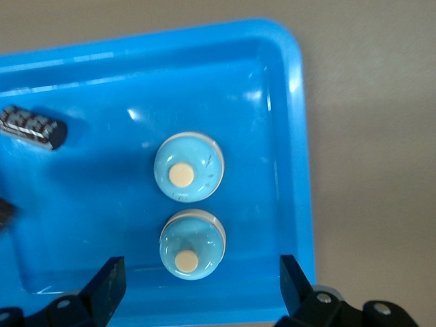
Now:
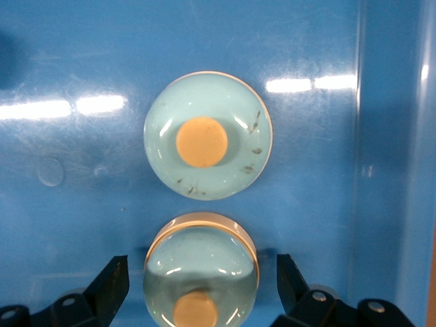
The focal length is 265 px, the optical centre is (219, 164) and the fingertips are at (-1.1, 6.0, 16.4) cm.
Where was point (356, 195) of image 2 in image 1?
[278, 191]
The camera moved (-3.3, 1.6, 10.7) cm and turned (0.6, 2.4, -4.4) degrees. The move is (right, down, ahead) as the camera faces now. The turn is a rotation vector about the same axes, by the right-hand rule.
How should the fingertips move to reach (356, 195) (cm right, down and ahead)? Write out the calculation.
Same point in image 1: (278, 191)
Lens distortion: small
Without the rotation = (278, 191) rotated by (-0.6, -2.4, 4.4) degrees = (264, 198)
Parallax in x = 264 - 356 = -92 px
Pixels from centre = 264 - 219 = 45 px
Depth = (focal length * move right - pixels from centre * move ahead) / parallax = (265 * (-3.3) - 45 * 10.7) / (-92) = (-874.5 - 481.5) / (-92) = -1356 / (-92) = 14.7 cm
Right of the camera = (x - centre x) * depth / focal length = (356 - 219) * 14.7 / 265 = 7.6 cm
Down from the camera = (y - centre y) * depth / focal length = (195 - 164) * 14.7 / 265 = 1.7 cm
From the fingertips = (right, down, depth) - fingertips = (7.6, 1.7, 14.7) - (-1.1, 6.0, 16.4) = (8.7, -4.3, -1.7) cm
Between the fingers? no
